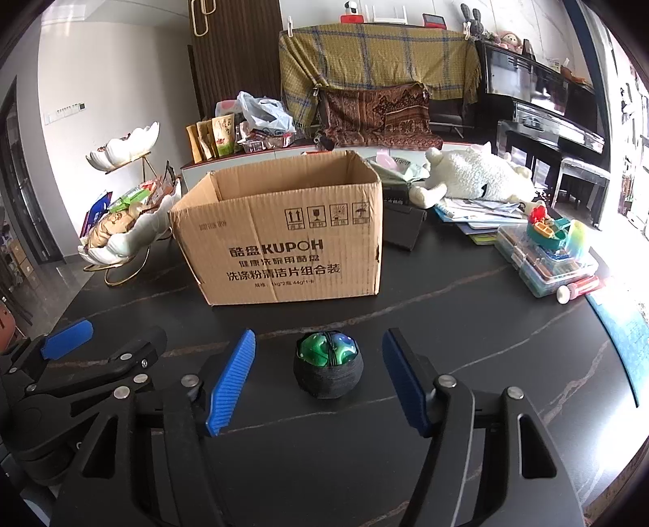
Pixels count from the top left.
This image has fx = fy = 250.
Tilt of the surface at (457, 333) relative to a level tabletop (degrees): 0
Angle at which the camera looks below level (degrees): 38
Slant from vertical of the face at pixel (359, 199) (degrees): 0
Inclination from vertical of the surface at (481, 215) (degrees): 81
